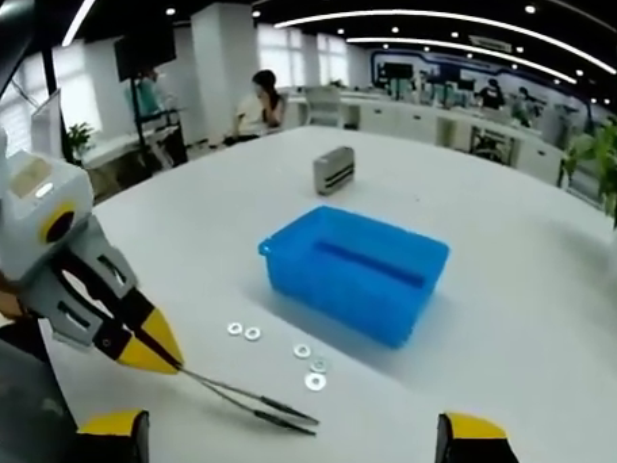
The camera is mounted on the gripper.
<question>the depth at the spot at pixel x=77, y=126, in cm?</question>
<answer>217.9 centimeters</answer>
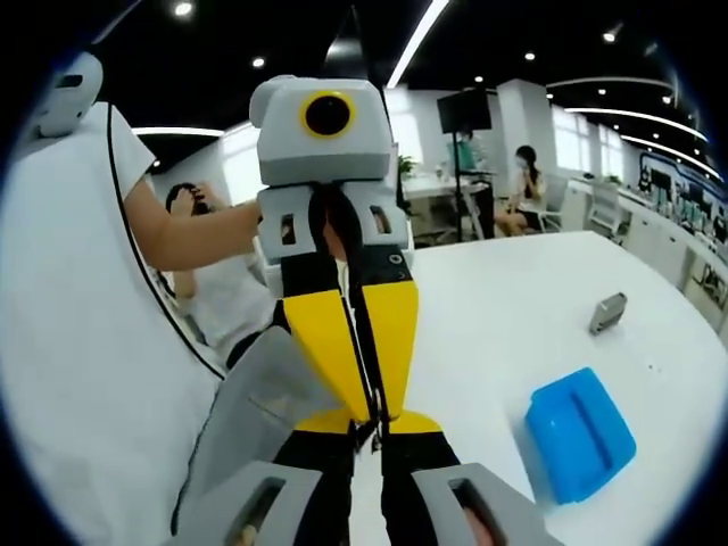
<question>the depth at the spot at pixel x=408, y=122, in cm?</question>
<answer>361.4 centimeters</answer>
